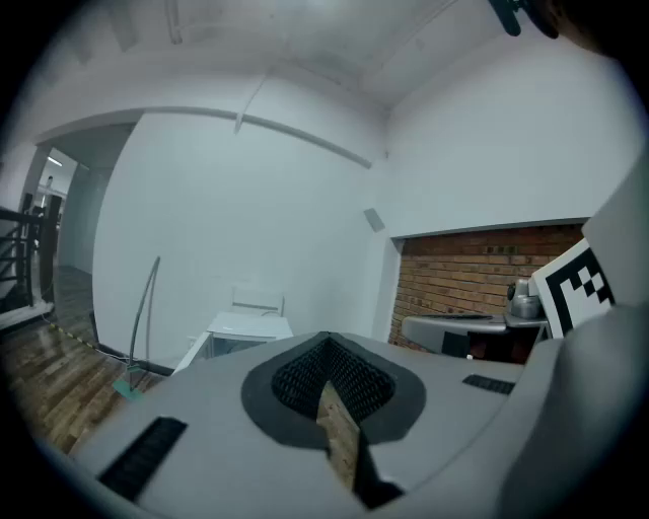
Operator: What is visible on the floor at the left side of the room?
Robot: Wood-look flooring is visible there.
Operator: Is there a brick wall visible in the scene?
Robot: Yes, a brick wall can be seen on the right side.
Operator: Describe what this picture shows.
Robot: A fisheye view from a gripper shows a room with white walls, a wooden floor, a broom-like tool leaning on the wall, a small white table, an area of brick wall, and a black-and-white patterned marker on the right.
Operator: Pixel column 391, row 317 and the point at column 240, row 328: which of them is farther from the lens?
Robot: pixel column 391, row 317
